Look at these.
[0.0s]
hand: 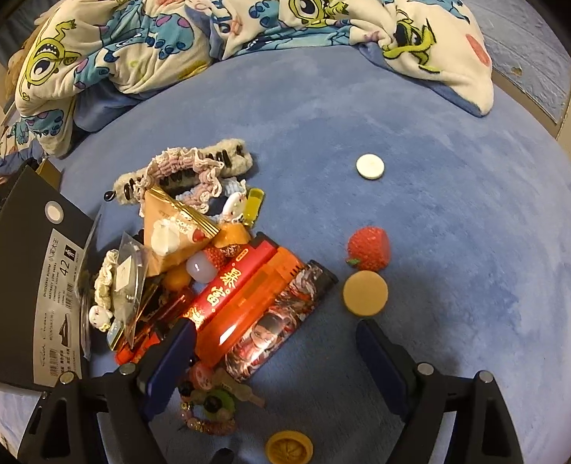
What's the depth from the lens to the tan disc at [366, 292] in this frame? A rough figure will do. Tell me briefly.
11 centimeters or so.
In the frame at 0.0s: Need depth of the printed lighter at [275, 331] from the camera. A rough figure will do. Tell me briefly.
I'd estimate 11 centimeters.
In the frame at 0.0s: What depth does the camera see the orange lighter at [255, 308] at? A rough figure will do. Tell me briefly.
12 centimeters from the camera.
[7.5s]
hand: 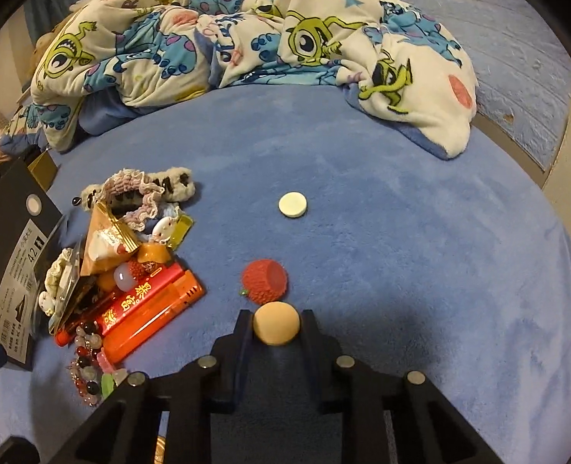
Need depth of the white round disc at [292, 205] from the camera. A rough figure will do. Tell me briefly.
Maybe 16 centimeters.
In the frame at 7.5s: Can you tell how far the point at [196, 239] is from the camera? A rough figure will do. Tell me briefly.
I'd estimate 16 centimeters.
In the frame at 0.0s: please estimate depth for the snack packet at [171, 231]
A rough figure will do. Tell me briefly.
Estimated at 12 centimeters.
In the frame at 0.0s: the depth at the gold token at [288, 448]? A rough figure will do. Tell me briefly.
Approximately 8 centimeters.
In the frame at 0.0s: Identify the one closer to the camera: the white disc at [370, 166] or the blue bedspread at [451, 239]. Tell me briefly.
The blue bedspread is closest.
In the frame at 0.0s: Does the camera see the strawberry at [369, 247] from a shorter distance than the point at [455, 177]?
Yes.
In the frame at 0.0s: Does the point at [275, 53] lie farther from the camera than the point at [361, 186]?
Yes.
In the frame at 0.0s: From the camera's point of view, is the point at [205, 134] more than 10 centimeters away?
Yes.
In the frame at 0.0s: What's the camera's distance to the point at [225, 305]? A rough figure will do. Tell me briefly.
About 13 centimeters from the camera.
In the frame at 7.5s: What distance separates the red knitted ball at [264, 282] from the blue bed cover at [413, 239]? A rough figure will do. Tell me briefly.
Roughly 10 centimeters.
